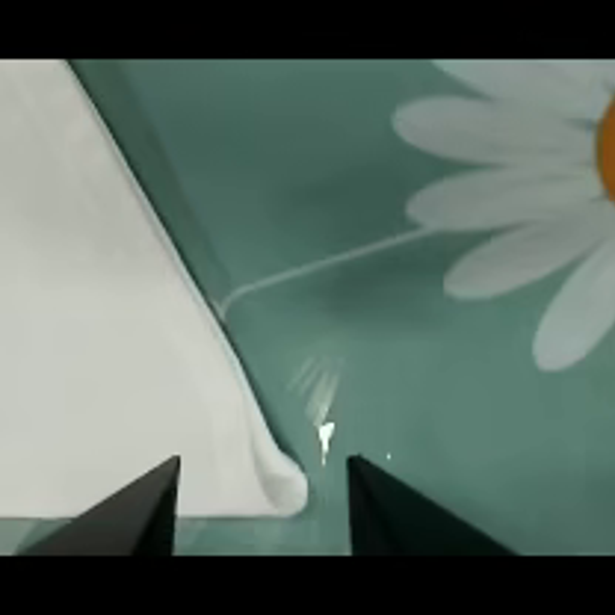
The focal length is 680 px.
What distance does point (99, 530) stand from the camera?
0.135 m

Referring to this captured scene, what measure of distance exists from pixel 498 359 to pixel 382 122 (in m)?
0.071

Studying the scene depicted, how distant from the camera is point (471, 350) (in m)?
0.190

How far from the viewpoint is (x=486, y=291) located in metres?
0.179

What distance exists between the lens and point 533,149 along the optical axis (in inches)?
6.22

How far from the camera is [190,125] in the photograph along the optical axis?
18.7 centimetres

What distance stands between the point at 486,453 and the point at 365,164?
3.72 inches

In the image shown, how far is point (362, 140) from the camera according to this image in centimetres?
17.1

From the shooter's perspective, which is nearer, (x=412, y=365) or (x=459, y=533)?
(x=459, y=533)

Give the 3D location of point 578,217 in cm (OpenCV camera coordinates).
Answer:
(6.2, -2.0, 16.2)

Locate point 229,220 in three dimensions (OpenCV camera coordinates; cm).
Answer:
(-2.3, -2.5, 19.8)

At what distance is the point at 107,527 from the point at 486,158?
0.388ft

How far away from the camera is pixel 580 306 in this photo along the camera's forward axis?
0.172 meters

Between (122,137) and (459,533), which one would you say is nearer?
(459,533)

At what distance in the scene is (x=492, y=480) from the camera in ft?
0.689

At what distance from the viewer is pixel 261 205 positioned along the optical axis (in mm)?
191

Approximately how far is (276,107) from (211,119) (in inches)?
0.78

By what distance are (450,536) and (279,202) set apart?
0.098m

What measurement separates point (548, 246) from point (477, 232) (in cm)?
1.7

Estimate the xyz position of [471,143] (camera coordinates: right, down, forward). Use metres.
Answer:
(0.038, -0.038, 0.162)
